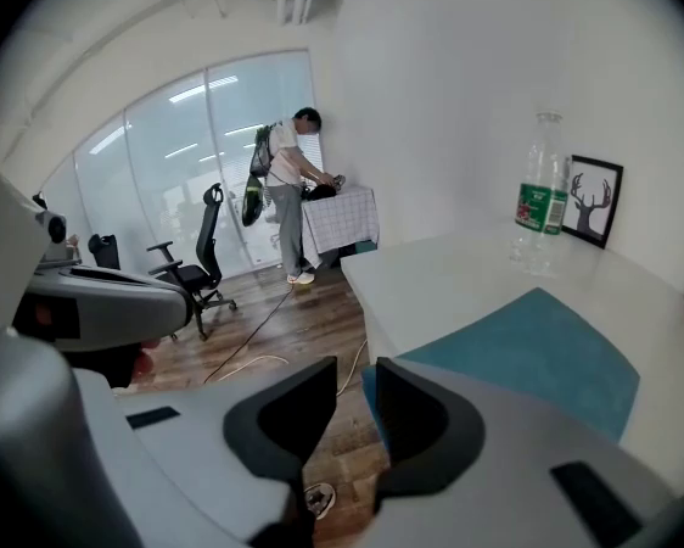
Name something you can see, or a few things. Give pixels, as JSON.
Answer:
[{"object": "blue cover", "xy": [537, 352]}]

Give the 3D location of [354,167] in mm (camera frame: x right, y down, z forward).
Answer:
(120, -1097, 1727)

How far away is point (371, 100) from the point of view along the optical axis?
99.5 cm

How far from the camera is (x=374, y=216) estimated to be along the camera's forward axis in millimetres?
1579

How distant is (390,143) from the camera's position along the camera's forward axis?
39.07 inches

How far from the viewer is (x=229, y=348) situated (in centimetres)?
115.7

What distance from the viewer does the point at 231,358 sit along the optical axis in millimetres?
1076

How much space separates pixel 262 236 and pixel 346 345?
1677 mm

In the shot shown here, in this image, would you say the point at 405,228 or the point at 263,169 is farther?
the point at 263,169

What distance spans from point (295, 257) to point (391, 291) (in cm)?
150.0

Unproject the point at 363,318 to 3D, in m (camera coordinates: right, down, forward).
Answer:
(0.140, 0.296, 1.197)

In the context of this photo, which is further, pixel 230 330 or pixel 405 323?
pixel 230 330

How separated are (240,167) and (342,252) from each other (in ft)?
4.788

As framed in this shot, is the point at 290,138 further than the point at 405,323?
Yes

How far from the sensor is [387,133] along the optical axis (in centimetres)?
98.0

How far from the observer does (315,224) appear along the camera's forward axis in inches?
60.01

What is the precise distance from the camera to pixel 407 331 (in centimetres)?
16.4

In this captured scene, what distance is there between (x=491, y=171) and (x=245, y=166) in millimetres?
2153
